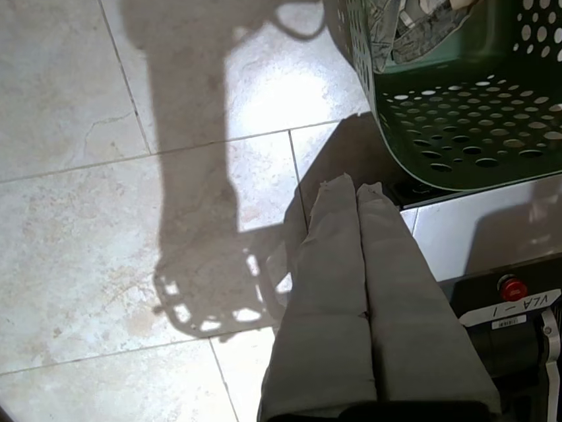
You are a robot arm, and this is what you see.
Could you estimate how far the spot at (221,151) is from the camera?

67 centimeters.

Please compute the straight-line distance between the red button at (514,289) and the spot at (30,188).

69 centimeters.

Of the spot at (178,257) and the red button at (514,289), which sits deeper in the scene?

The spot at (178,257).

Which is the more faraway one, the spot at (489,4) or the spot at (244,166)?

The spot at (244,166).

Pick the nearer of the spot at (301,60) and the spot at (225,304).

The spot at (301,60).

